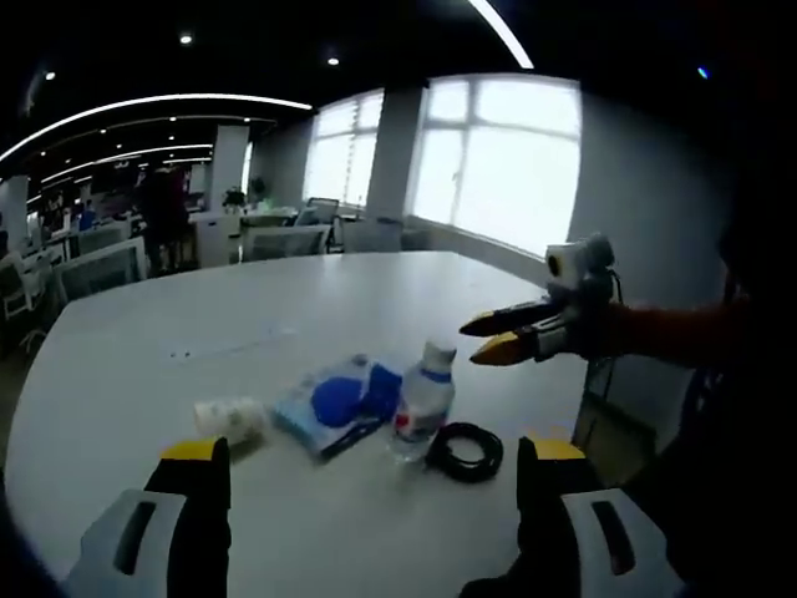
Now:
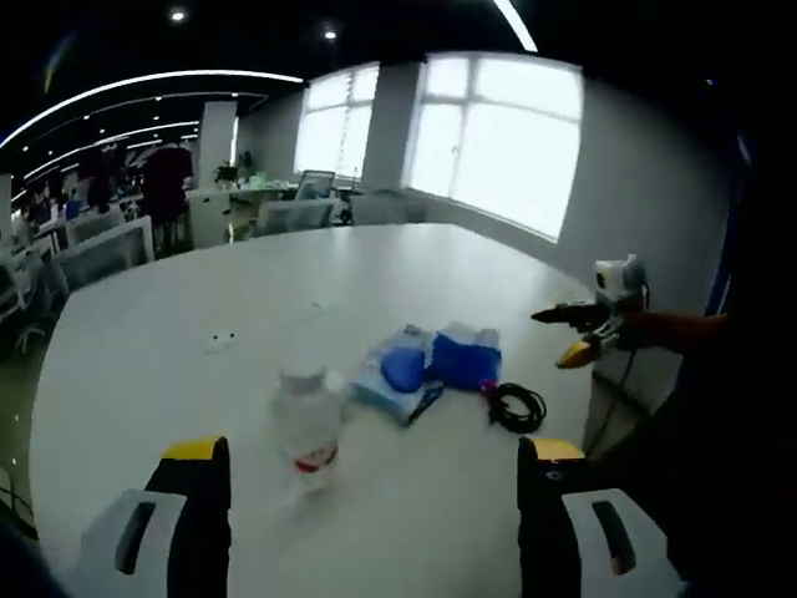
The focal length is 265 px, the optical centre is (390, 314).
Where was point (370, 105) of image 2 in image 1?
[375, 132]
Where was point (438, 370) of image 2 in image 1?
[371, 404]
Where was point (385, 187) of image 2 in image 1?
[386, 215]
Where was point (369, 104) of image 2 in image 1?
[374, 130]
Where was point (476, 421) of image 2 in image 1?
[408, 464]
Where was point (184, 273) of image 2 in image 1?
[169, 292]
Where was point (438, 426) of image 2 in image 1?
[360, 466]
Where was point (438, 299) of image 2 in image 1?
[404, 328]
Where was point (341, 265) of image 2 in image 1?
[312, 292]
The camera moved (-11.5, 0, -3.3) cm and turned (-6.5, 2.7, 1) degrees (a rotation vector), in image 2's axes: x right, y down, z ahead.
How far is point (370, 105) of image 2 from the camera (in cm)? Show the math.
Same point in image 1: (375, 132)
Lens distortion: too large to triangulate
Depth ≈ 251.0 cm
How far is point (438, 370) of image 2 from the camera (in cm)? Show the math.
Same point in image 1: (371, 404)
Lens distortion: small
Without the rotation = (371, 404) rotated by (6.5, -2.7, -1) degrees = (360, 372)
Parallax in x = 360 - 438 = -78 px
Pixels from centre = 360 - 390 = -30 px
Depth = (focal length * move right - pixels from centre * move ahead) / parallax = (265 * (-11.5) - (-30) * (-3.3)) / (-78) = (-3047.5 - 99) / (-78) = -3146.5 / (-78) = 40.3 cm
